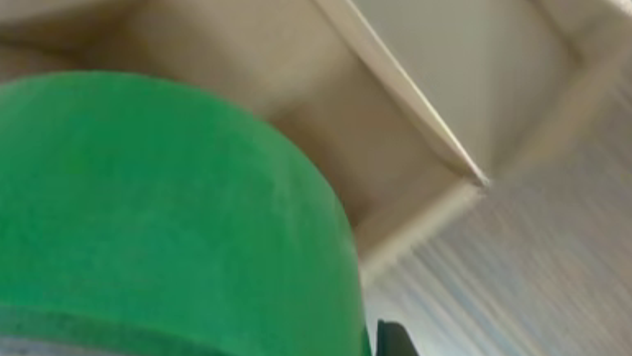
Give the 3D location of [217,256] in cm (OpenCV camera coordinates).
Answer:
(-1.2, 1.0, 6.8)

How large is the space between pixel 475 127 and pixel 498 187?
0.039 m

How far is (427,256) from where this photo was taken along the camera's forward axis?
1.055ft

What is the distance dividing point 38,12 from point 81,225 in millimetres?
223

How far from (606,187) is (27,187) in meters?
0.319

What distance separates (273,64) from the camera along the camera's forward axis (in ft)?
1.026

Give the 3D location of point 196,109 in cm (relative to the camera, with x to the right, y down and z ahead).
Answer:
(-2.0, -1.2, 9.0)

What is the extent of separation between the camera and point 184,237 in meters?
0.068

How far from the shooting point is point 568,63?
299mm

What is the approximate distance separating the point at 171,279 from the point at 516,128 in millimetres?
282

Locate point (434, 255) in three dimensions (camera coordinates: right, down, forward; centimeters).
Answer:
(7.2, 4.7, 32.1)

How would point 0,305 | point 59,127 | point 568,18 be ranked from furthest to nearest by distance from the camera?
1. point 568,18
2. point 59,127
3. point 0,305

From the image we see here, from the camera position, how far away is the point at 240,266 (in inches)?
2.71

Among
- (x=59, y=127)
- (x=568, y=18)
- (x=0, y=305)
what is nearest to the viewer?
(x=0, y=305)

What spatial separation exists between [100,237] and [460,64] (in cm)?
27.4

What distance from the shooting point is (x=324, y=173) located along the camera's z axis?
12.58 inches

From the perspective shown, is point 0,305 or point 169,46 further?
point 169,46

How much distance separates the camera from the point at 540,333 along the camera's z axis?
1.059ft

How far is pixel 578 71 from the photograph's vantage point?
29.9 cm

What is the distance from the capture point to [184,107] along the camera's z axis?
3.50 inches

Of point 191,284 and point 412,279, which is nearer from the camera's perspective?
point 191,284

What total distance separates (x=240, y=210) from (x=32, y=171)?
2.7 cm

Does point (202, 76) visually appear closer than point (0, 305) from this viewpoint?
No
